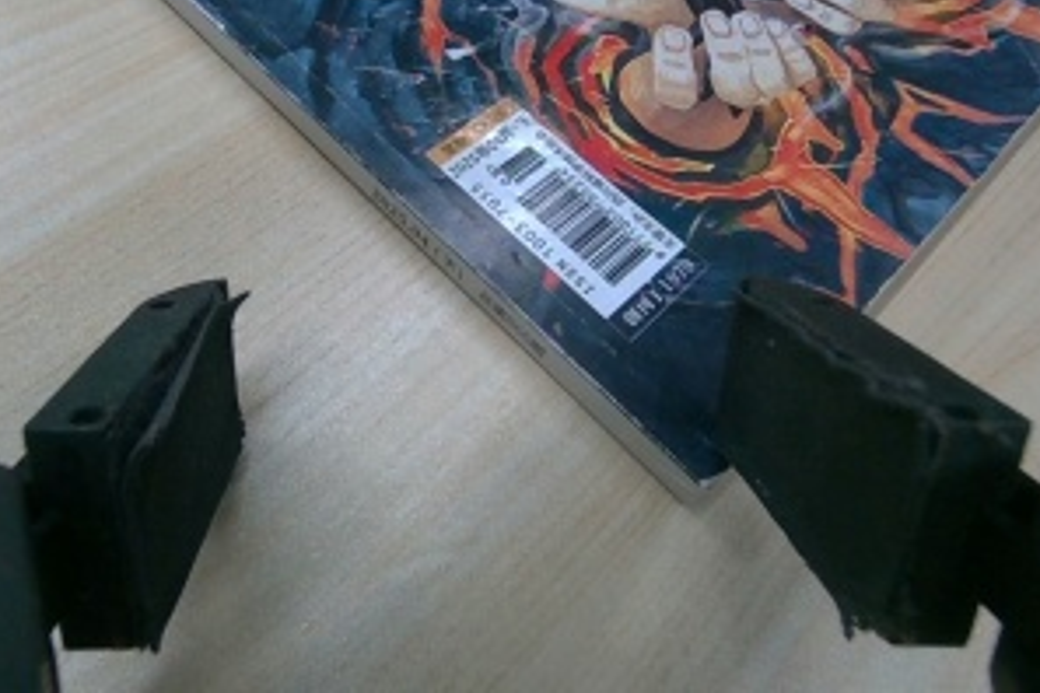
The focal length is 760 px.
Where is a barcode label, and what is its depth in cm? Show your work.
Position in the image: (572, 211)
Edge pixels: (464, 126), (645, 281)
Span in the image = √((645 − 464)² + (281 − 126)²) = 238 px
Real span ≈ 3.9 cm
Distance = focal length × real span / span in the image = 760 × 3.9 / 238 = 12.5 cm
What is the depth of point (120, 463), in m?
0.06
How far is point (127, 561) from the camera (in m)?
0.06
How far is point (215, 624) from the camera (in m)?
0.10
